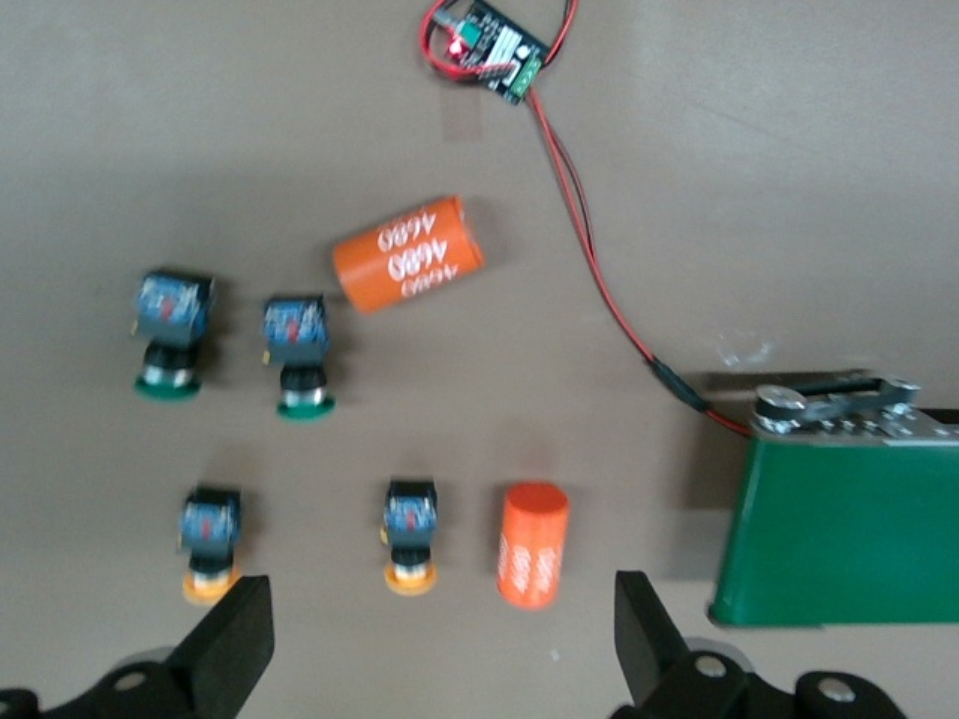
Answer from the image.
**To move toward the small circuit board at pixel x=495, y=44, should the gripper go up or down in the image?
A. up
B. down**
A. up

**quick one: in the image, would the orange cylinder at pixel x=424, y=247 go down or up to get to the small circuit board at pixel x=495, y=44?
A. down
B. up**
B. up

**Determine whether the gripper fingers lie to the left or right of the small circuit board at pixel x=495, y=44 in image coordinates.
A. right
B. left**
B. left

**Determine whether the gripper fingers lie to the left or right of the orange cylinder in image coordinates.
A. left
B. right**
B. right

